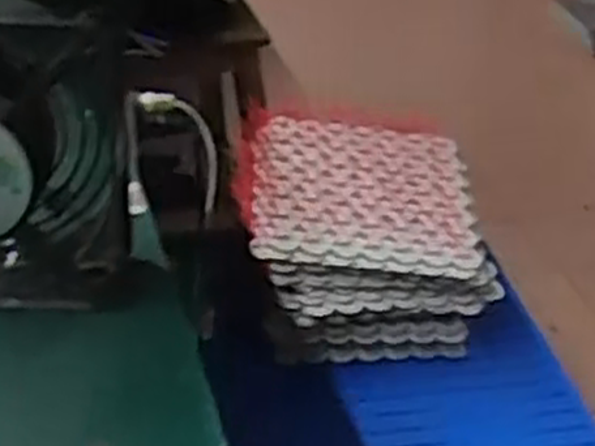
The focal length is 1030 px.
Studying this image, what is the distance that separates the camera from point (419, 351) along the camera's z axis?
112.4 centimetres

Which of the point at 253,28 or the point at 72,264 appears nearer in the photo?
the point at 72,264

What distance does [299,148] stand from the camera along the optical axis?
1.134 metres

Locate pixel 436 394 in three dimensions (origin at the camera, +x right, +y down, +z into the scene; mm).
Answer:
(145, 178, 1080)

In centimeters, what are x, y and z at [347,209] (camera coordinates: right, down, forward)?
(5.2, -1.4, 106.9)

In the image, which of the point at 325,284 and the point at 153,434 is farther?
the point at 325,284

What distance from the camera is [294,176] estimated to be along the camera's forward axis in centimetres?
110.4

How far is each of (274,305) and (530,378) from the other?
0.975 feet

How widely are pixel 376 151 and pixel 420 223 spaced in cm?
11.3

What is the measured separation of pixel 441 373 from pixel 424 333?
4.8 cm

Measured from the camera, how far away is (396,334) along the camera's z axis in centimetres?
109.8

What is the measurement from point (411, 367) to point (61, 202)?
743 mm

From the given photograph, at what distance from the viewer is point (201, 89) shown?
146.0 centimetres

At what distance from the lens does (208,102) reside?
4.898 ft

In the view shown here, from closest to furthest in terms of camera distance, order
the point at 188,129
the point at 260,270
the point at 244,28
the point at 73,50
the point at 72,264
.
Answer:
the point at 73,50, the point at 72,264, the point at 188,129, the point at 260,270, the point at 244,28

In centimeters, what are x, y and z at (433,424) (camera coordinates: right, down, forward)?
(13.7, 20.2, 104.5)

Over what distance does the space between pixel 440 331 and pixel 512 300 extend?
0.100m

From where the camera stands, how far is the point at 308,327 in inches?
41.42

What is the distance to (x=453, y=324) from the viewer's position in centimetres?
109.6

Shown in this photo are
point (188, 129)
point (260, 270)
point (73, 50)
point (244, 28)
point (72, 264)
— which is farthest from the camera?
point (244, 28)

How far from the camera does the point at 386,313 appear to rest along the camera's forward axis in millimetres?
1063

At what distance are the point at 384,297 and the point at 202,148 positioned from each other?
1.237ft

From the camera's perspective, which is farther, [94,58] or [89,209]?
[89,209]
